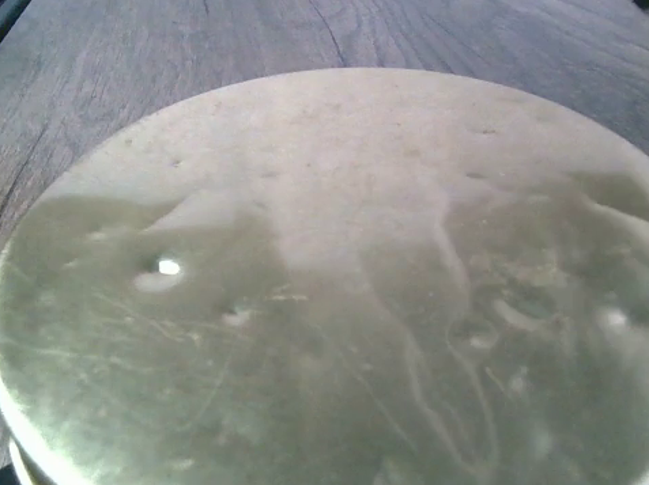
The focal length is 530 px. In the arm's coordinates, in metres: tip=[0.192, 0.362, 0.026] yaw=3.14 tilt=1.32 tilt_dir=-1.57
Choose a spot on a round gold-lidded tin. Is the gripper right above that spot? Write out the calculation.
Round gold-lidded tin: at (342, 314)
Where the gripper would land: (358, 427)
Offset right in the image ≈ 0.000 m
Offset up in the image ≈ -0.015 m (measured in the arm's xy plane; from this camera angle, the point appears above the landing spot)
Image right, in the arm's axes = (cos(yaw), sin(yaw)) = (cos(3.14), sin(3.14)) = (-1.000, 0.002)
Image up, in the arm's axes = (-sin(yaw), cos(yaw)) = (-0.002, -1.000)
Move = offset right × image right + offset up × image up = 0.000 × (-1.000, 0.002) + (-0.015) × (-0.002, -1.000) = (0.000, 0.015) m
Target = tip + move = (0.192, 0.362) + (0.000, 0.015) = (0.192, 0.377) m
Distance to move = √(0.000² + 0.015²) = 0.015 m
Lined up (within 0.02 m)? 0.015 < 0.02, so yes
